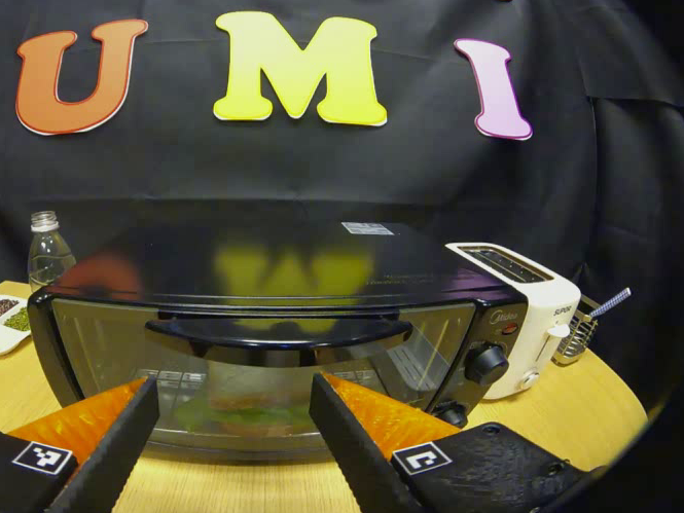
* **closer to viewer the surface at <324, 181> vs the electric oven seen at <259, 328>:** the electric oven seen at <259, 328>
* **depth at the surface at <118, 302>:** 130 millimetres
* **viewer distance to the surface at <289, 81>:** 501 millimetres
* **camera range to the surface at <45, 445>:** 50 millimetres
* **the surface at <213, 156> → the electric oven seen at <259, 328> length:** 461 millimetres
